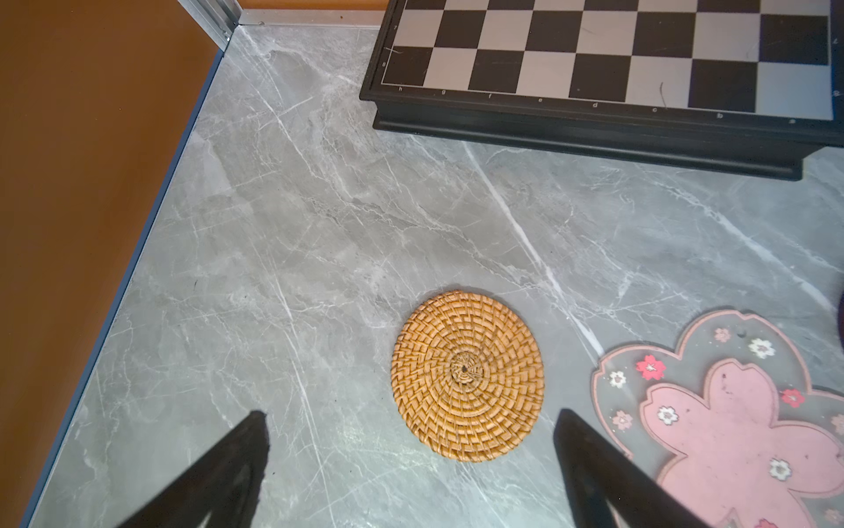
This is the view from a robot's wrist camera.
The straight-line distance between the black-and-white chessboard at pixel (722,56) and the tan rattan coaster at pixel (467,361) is 25 cm.
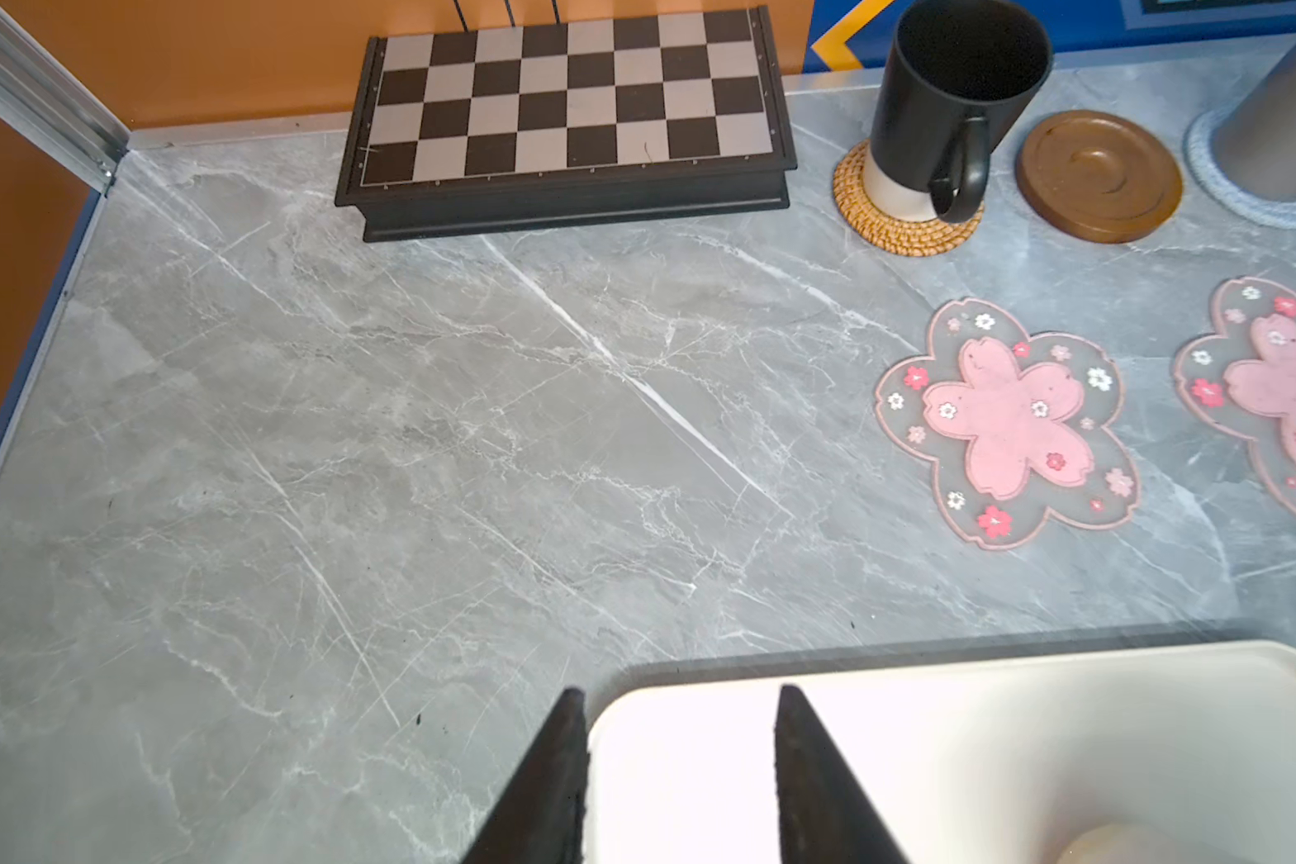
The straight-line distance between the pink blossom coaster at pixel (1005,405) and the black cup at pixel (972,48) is 21 cm.
